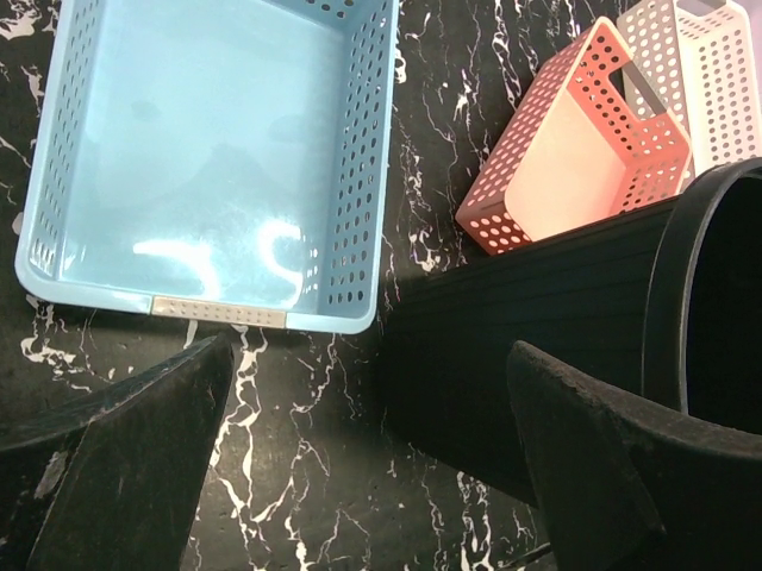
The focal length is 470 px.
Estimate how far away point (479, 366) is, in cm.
29.4
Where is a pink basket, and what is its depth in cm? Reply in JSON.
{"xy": [575, 161], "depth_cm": 58.4}
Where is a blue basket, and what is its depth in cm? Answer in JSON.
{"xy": [207, 184], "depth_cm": 36.0}
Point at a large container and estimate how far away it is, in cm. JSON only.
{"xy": [644, 296], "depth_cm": 20.6}
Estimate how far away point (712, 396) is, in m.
0.330
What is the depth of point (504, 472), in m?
0.269
